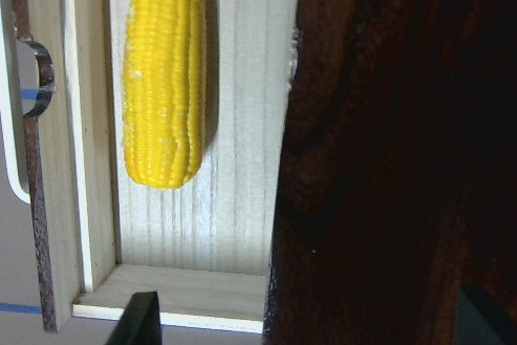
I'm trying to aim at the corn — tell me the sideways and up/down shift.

Just 2.8 inches left and 3.2 inches up.

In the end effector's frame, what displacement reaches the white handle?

Estimate: 6.7 inches left, 4.3 inches up and 5.4 inches forward.

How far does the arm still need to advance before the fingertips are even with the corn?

About 4.8 inches along the axis.

